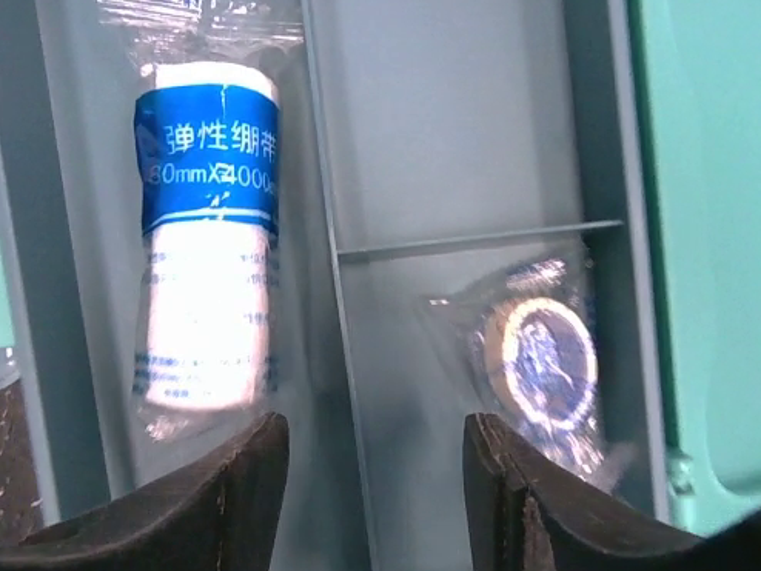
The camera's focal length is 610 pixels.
| left or right from the fingertips to the blue-labelled bandage roll at (207, 271) | left |
| the blue-labelled bandage roll at (207, 271) ahead of fingertips along the approach axis (cm) | 2.4 |
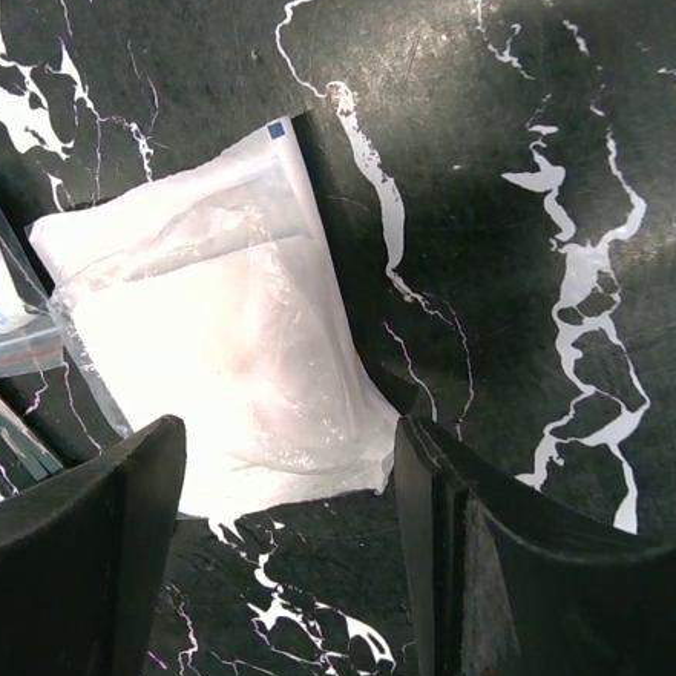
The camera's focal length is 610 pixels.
| left or right from the fingertips to the white soft plastic pouch | left |
| the white soft plastic pouch ahead of fingertips along the approach axis (cm) | 2.7 |
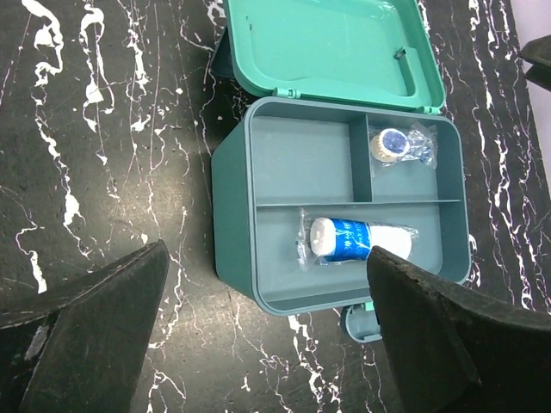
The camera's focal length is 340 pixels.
| left or right from the fingertips to the wrapped blue-and-white roll at (349, 238) | right |
| the wrapped blue-and-white roll at (349, 238) ahead of fingertips along the approach axis (cm) | 6.6 |
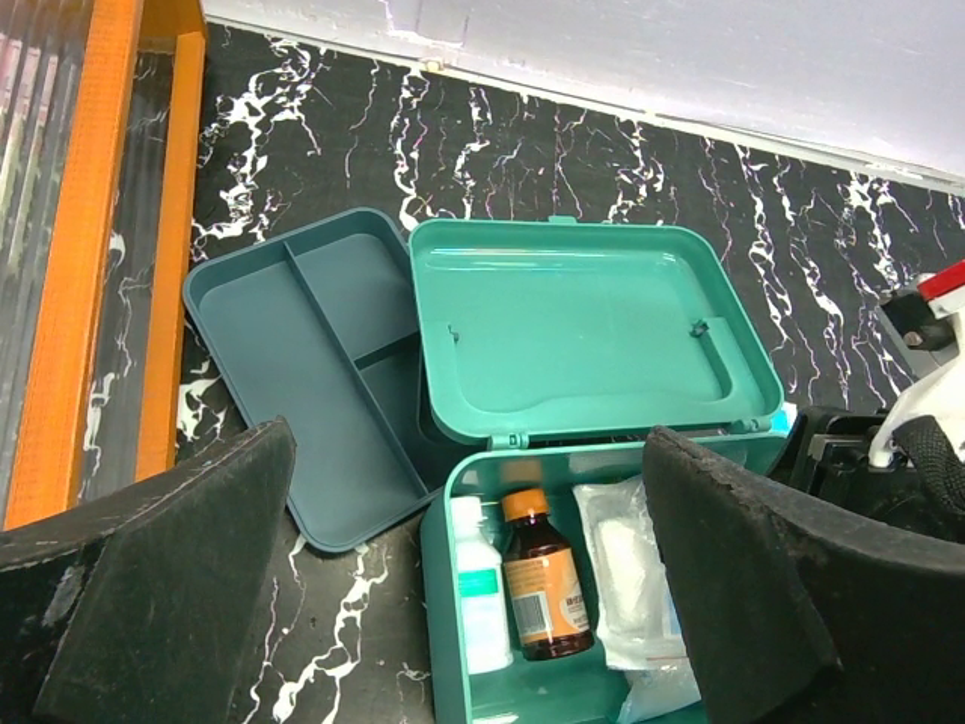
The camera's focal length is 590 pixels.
| left or right from the fingertips to the flat dark teal divided tray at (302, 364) | left |
| the flat dark teal divided tray ahead of fingertips along the approach axis (cm) | 18.3 |
